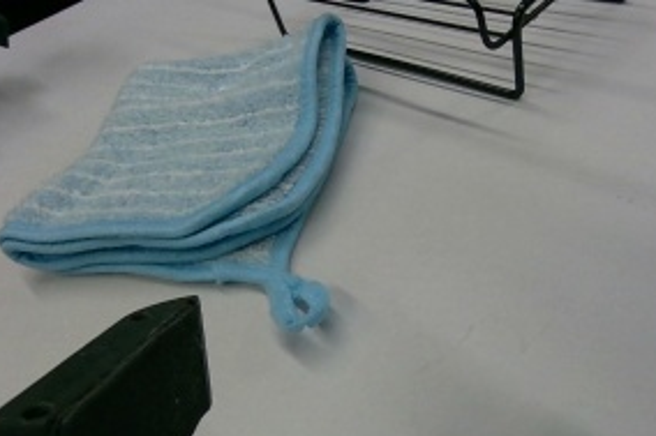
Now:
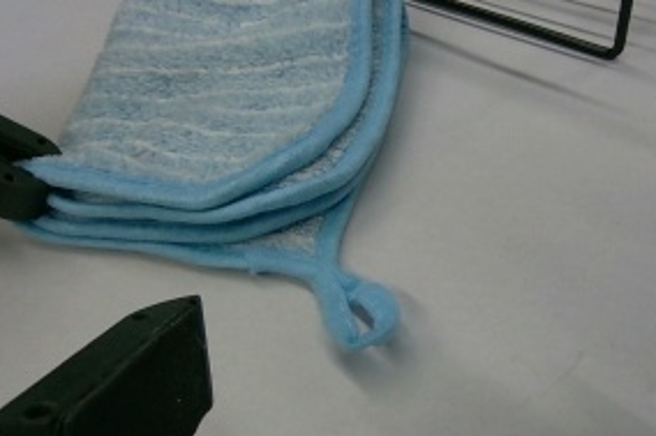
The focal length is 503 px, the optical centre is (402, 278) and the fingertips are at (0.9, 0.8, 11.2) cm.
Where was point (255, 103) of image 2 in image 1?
[222, 147]
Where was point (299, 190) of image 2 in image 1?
[256, 216]
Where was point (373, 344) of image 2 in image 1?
[307, 325]
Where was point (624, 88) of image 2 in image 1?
[526, 122]
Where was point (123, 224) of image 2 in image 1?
[114, 252]
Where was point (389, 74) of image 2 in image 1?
[333, 120]
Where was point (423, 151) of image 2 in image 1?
[362, 180]
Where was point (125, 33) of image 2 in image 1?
[126, 101]
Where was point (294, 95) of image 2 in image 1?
[254, 139]
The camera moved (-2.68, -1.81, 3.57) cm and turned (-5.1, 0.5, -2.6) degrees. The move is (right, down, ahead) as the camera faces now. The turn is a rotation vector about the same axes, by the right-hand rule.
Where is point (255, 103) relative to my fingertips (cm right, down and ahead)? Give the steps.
Same point in image 1: (222, 147)
Lens distortion: small
Corrected for the turn = (222, 147) rotated by (5.1, -0.5, 2.6) degrees = (219, 89)
Parallax in x = 219 − 255 = -36 px
Pixels from centre = 219 − 402 = -183 px
Depth = (focal length × move right − pixels from centre × move ahead) / parallax = (503 × (-2.68) − (-183) × 3.57) / (-36) = (-1348.04 − (-653.31)) / (-36) = -694.73 / (-36) = 19.3 cm
Right of the camera = (x − centre x) × depth / focal length = (255 − 402) × 19.3 / 503 = -5.6 cm
Down from the camera = (y − centre y) × depth / focal length = (103 − 278) × 19.3 / 503 = -6.7 cm
Offset = (right, down, depth) − fingertips = (-5.6, -6.7, 19.3) − (0.9, 0.8, 11.2) = (-6.5, -7.5, 8.1) cm
Between the fingers? no
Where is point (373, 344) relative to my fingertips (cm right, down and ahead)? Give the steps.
Same point in image 1: (307, 325)
Lens distortion: small
Corrected for the turn = (307, 325) rotated by (5.1, -0.5, 2.6) degrees = (302, 276)
Parallax in x = 302 − 373 = -71 px
Pixels from centre = 302 − 402 = -100 px
Depth = (focal length × move right − pixels from centre × move ahead) / parallax = (503 × (-2.68) − (-100) × 3.57) / (-71) = (-1348.04 − (-357)) / (-71) = -991.04 / (-71) = 14.0 cm
Right of the camera = (x − centre x) × depth / focal length = (373 − 402) × 14.0 / 503 = -0.8 cm
Down from the camera = (y − centre y) × depth / focal length = (344 − 278) × 14.0 / 503 = 1.8 cm
Offset = (right, down, depth) − fingertips = (-0.8, 1.8, 14.0) − (0.9, 0.8, 11.2) = (-1.7, 1.0, 2.8) cm
Between the fingers? no
